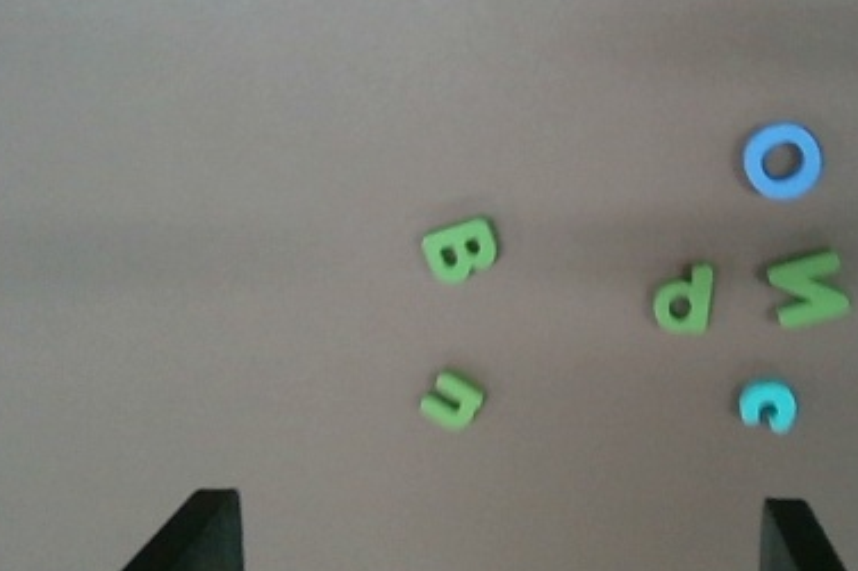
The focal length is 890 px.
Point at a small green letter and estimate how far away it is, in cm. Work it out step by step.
Location: (463, 249)
Edge pixels: (429, 262), (496, 240)
Size in the image = √((496 - 429)² + (262 - 240)²) = 71 px
Real size ≈ 3.2 cm
Distance = focal length · real size / size in the image = 890 · 3.2 / 71 = 40.1 cm
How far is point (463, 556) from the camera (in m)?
0.441
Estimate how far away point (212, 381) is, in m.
0.421
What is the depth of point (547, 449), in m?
0.425
